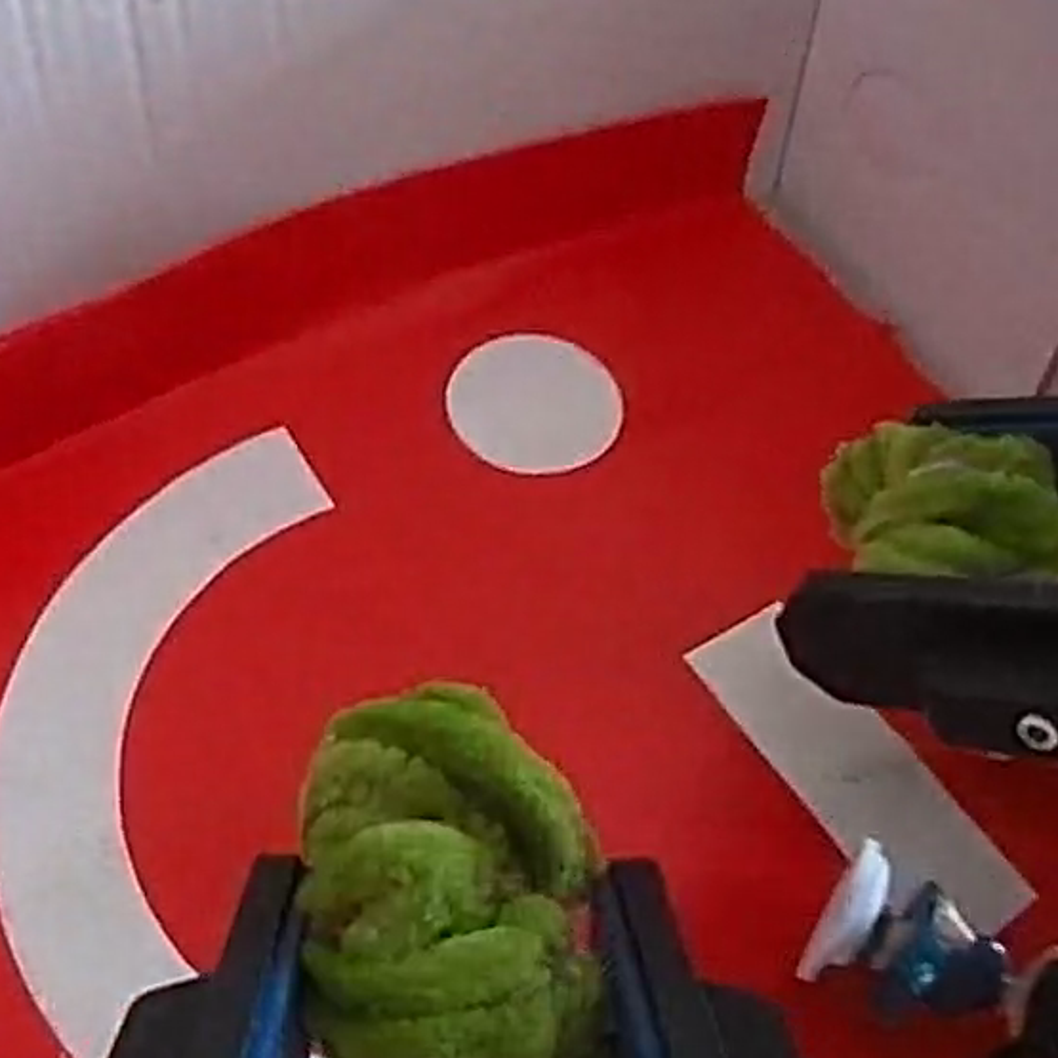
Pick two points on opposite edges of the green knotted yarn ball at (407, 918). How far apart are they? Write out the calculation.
True size: about 2.5 cm
Opposite edges: (306, 920), (578, 916)
Size in pixels = sqrt((578 - 306)^2 + (920 - 916)^2) = 272 px
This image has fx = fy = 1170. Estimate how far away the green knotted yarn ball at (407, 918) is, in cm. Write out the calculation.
Distance from the camera = focal length * true size / size in pixels = 1170 * 2.5 / 272 = 10.8 cm
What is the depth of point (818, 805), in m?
0.167
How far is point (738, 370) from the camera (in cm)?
21.8
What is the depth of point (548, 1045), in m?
0.096
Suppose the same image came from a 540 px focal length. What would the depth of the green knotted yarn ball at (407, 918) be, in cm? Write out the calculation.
Distance from the camera = focal length * true size / size in pixels = 540 * 2.5 / 272 = 5.0 cm
